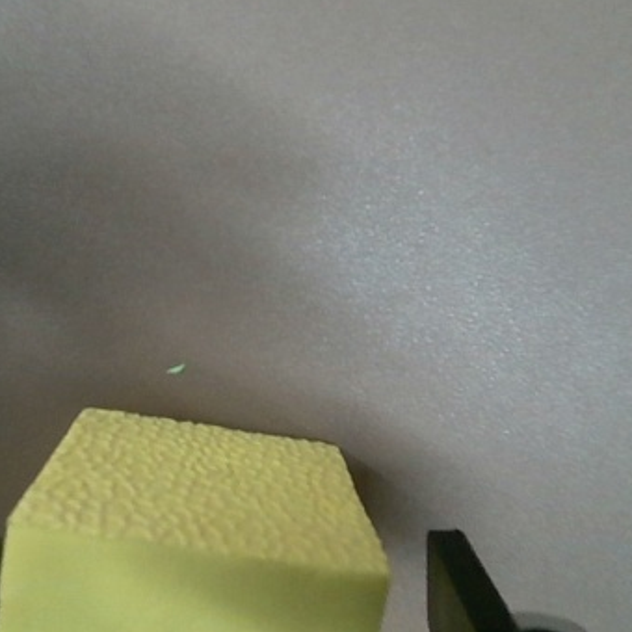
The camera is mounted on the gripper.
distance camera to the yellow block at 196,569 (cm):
10.6
